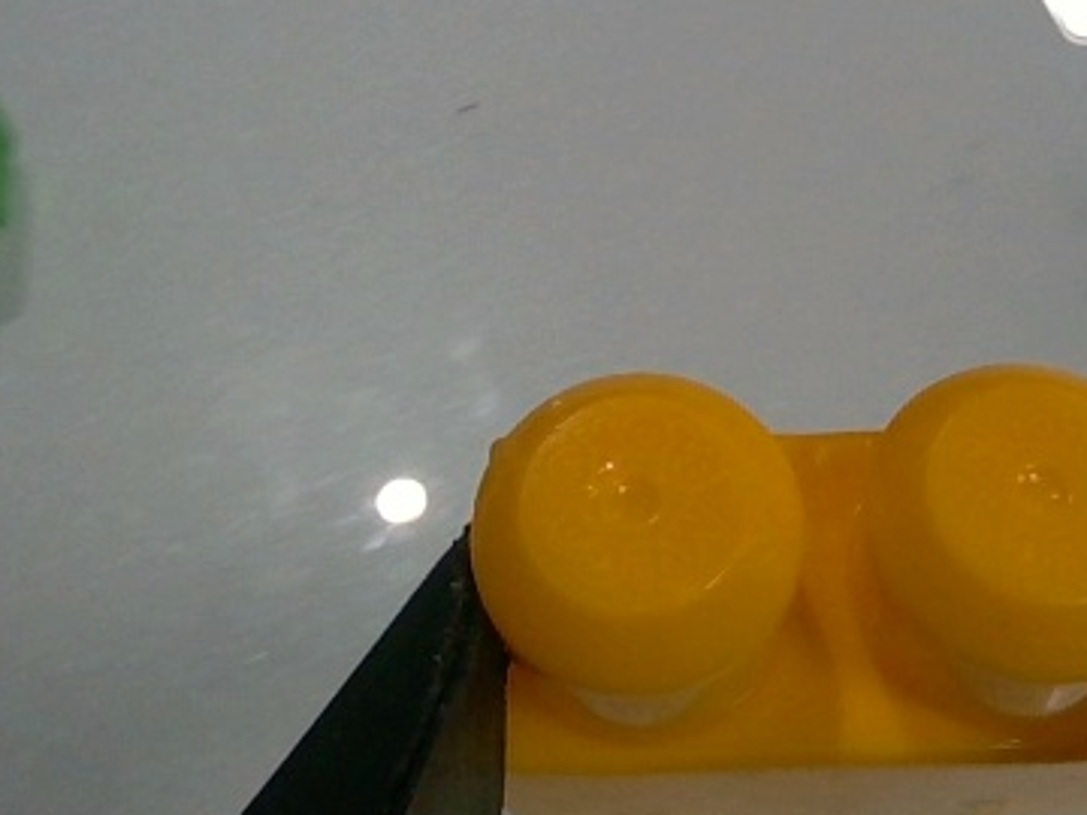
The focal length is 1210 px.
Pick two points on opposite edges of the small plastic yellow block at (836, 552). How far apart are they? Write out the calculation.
True size ~ 2.6 cm
Opposite edges: (833, 436), (842, 765)
Size in pixels = sqrt((842 - 833)**2 + (765 - 436)**2) = 329 px
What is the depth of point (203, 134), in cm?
30.6
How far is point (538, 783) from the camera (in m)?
0.10
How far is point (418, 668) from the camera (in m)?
0.08
